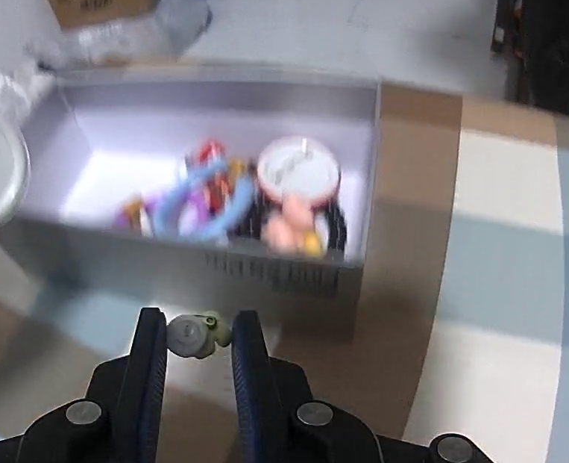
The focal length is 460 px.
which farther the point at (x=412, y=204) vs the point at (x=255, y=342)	the point at (x=412, y=204)
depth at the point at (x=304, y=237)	7.9 inches
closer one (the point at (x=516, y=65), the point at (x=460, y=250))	the point at (x=460, y=250)
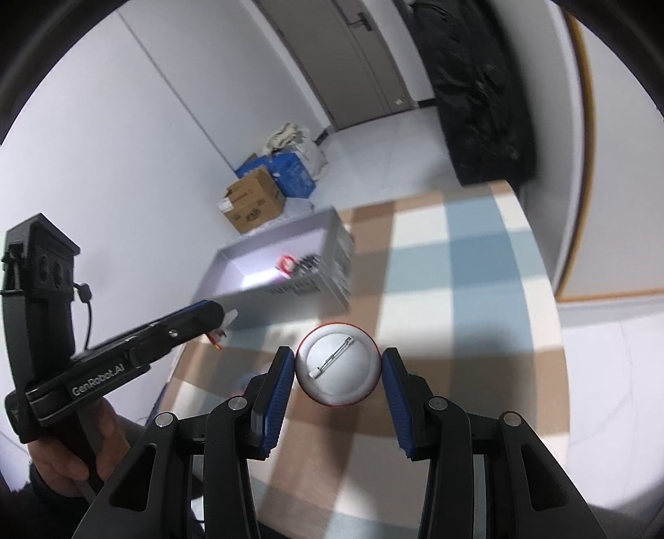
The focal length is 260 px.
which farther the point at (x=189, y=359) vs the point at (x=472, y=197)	the point at (x=189, y=359)
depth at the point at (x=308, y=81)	72.4 inches
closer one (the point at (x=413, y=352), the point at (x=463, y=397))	the point at (x=463, y=397)
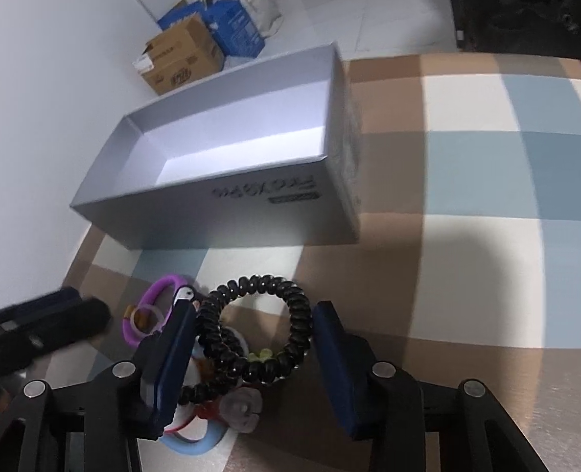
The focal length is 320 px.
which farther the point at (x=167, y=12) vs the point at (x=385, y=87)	the point at (x=167, y=12)
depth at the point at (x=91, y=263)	9.4 inches
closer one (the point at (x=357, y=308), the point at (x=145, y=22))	the point at (x=357, y=308)
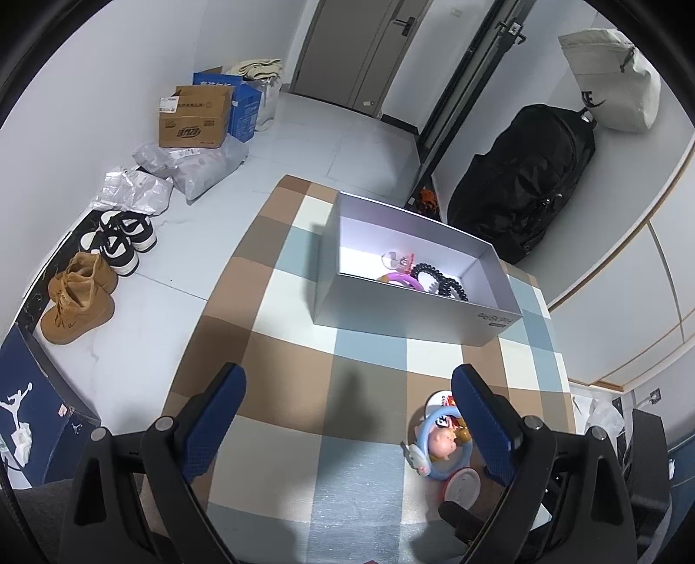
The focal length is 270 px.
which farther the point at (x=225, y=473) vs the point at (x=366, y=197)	the point at (x=366, y=197)
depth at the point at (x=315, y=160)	47.5 inches
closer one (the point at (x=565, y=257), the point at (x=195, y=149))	the point at (x=565, y=257)
